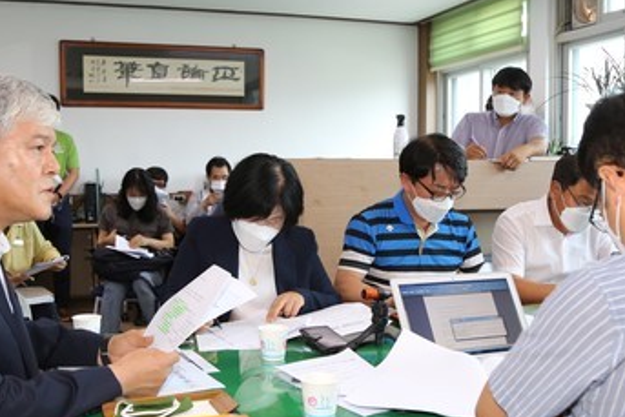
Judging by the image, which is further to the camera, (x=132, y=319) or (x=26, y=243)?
(x=132, y=319)

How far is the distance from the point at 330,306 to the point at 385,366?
2.38ft

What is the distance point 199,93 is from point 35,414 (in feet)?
21.7

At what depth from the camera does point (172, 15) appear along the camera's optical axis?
7508 millimetres

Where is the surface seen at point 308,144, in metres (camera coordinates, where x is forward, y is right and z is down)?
(8.06, -0.04, -0.69)

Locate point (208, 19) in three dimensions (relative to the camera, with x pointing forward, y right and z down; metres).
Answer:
(7.63, -1.06, -1.93)

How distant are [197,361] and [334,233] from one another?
179cm

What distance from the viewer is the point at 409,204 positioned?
254cm

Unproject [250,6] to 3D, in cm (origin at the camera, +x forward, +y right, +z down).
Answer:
(744, -62, -201)

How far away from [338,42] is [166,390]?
7032 millimetres

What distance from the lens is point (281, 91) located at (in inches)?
311

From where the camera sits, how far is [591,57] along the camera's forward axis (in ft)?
20.5

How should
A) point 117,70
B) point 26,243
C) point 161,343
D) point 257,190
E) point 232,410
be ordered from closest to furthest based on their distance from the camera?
1. point 232,410
2. point 161,343
3. point 257,190
4. point 26,243
5. point 117,70

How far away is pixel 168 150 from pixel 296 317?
5.69m

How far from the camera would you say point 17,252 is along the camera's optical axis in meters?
3.30

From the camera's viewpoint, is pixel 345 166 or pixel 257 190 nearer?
pixel 257 190

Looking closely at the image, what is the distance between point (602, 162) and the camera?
4.01 feet

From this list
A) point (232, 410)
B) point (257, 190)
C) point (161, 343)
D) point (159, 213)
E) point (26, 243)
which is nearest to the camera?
point (232, 410)

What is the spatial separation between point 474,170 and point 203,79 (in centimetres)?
455

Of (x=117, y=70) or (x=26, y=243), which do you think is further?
(x=117, y=70)

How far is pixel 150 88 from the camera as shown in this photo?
7444 millimetres

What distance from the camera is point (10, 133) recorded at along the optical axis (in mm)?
1399

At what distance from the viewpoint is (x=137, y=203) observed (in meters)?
5.57
